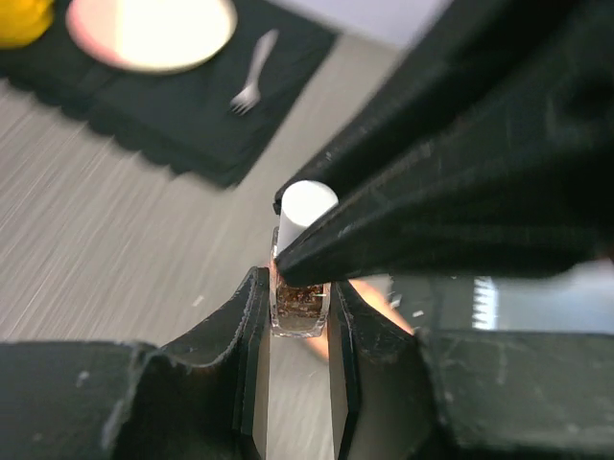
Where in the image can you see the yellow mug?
(17,10)

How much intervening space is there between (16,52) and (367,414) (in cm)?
59.9

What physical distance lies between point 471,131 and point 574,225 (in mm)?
32

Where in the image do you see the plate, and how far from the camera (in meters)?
(153,24), 0.526 meters

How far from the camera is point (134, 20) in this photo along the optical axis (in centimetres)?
52.2

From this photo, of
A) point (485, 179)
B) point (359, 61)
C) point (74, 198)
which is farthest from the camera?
point (359, 61)

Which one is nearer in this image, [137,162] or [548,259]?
[548,259]

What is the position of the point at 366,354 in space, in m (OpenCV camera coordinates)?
(0.010, 0.022, 0.068)

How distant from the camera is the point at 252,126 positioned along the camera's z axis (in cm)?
48.4

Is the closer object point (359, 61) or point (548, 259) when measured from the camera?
point (548, 259)

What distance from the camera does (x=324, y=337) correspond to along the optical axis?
362 mm

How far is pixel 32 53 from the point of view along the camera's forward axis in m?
0.47

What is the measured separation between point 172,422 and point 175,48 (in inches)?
22.36

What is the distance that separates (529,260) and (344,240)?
0.05 metres

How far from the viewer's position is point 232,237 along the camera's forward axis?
418mm

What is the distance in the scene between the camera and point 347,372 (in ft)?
0.27

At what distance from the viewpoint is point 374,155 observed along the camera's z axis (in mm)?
100

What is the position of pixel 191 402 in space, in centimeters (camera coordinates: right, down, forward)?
(-1.5, 2.2, 4.8)

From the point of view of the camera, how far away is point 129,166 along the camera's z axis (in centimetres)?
43.1
